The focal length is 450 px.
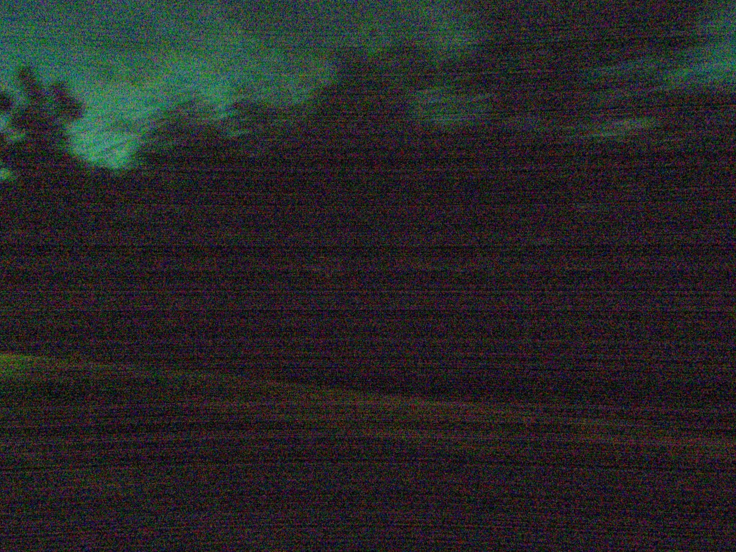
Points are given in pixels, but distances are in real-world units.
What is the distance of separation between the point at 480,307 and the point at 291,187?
379 cm

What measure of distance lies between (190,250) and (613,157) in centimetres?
545

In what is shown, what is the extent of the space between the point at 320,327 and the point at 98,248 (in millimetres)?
5279

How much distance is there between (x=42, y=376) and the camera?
4907 millimetres

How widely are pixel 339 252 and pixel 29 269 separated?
40.0ft

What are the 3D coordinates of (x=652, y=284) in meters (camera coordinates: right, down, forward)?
(2.95, 0.09, 4.87)

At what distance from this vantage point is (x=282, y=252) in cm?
657

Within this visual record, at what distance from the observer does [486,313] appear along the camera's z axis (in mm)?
5253

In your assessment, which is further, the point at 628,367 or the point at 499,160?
the point at 628,367

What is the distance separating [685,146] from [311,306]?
4.50 metres

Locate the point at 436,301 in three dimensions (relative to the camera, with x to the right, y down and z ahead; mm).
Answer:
(828, 301, 5558)

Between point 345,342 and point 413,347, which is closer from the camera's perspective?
point 413,347

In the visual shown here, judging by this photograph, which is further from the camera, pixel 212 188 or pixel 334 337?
pixel 212 188

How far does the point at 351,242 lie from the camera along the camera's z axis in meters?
6.15

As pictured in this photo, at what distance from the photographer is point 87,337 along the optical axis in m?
8.14

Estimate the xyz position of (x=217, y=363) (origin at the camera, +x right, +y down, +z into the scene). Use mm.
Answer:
(-2350, 1319, 6924)

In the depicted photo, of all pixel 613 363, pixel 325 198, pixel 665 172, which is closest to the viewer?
pixel 665 172

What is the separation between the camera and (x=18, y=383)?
5.94 metres

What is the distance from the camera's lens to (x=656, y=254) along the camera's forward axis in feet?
14.6

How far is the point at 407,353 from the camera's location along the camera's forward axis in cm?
543

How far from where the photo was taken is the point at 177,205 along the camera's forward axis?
281 inches

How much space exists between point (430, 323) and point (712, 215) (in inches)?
120

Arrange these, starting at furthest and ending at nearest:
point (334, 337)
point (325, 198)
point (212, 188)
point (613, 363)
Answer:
point (212, 188) > point (334, 337) > point (325, 198) > point (613, 363)
